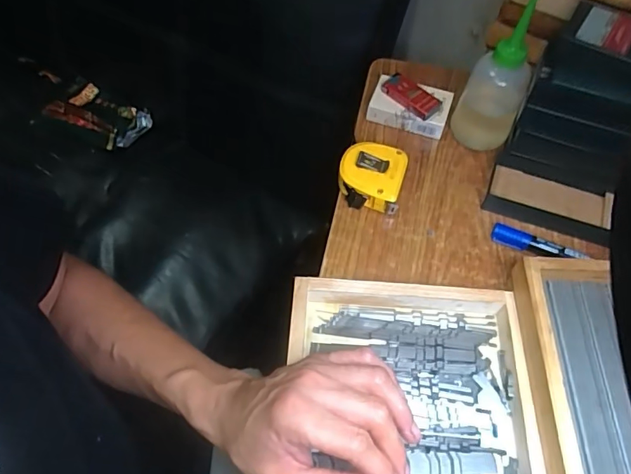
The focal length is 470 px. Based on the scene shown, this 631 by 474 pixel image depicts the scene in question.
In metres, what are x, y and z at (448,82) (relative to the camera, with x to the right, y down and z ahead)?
(0.161, -0.188, 0.579)

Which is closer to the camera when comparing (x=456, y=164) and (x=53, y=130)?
(x=456, y=164)

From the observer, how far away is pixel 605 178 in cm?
49.1

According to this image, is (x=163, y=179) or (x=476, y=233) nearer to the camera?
(x=476, y=233)

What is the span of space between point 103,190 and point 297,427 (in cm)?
82.4

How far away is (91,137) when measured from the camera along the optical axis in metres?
1.00

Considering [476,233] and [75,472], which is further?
[476,233]

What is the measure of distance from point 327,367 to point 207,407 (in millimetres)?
97

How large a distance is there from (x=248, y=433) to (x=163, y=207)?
2.294 ft

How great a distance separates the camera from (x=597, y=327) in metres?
0.39

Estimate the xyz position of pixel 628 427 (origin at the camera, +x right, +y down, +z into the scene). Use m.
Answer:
(0.230, 0.141, 0.347)

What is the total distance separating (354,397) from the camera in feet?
0.99

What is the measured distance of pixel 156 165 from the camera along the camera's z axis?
39.14 inches

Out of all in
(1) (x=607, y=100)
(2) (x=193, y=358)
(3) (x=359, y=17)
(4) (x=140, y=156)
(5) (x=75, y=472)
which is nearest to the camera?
(5) (x=75, y=472)

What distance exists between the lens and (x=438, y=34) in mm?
803

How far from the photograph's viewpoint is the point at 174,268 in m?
0.86

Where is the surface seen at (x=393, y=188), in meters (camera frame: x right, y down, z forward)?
(0.079, -0.050, 0.483)

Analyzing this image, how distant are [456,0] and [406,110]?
34.3 cm

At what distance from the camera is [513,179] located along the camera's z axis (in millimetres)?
513

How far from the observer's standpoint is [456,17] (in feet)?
2.55

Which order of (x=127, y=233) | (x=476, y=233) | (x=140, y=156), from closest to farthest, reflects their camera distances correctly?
(x=476, y=233) < (x=127, y=233) < (x=140, y=156)

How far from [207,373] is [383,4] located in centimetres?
61.1

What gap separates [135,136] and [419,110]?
2.385 feet
